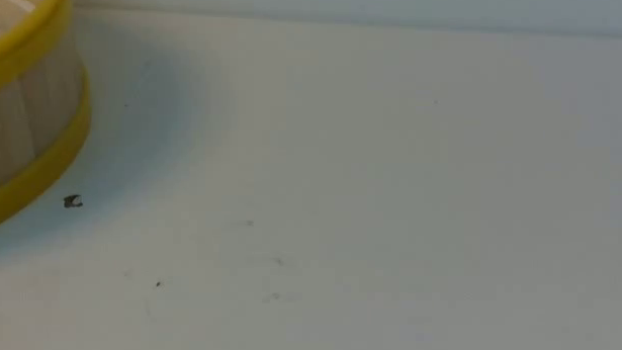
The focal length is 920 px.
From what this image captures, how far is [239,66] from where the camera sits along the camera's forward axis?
51.4 centimetres

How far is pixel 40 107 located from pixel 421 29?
0.241m

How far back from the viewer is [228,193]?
41.5 cm

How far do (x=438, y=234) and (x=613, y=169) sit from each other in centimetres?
10.2

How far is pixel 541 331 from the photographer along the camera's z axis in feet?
1.111

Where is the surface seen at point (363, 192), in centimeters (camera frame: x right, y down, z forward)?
(2.4, 0.8, 41.4)

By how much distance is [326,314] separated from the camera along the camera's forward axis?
1.142 feet

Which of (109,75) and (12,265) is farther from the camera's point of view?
(109,75)

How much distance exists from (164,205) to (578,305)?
181mm

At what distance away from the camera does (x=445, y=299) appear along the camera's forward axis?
0.354 m

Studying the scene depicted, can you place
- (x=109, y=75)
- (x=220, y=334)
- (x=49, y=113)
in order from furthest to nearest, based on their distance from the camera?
1. (x=109, y=75)
2. (x=49, y=113)
3. (x=220, y=334)

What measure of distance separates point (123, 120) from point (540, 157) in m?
0.206

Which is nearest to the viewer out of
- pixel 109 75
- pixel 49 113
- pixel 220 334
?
pixel 220 334

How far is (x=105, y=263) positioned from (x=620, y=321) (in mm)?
204

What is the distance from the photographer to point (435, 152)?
442 millimetres

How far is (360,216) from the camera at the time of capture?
15.72 inches

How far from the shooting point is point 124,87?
0.494m

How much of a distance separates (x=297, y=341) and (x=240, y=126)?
15.5 centimetres

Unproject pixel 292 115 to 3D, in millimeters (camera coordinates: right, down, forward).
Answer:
(-9, -30, 469)

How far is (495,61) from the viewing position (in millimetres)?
519

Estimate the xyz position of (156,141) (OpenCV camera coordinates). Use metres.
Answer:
(-0.074, -0.016, 0.451)

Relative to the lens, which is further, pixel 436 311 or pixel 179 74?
pixel 179 74

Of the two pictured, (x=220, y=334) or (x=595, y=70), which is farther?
(x=595, y=70)
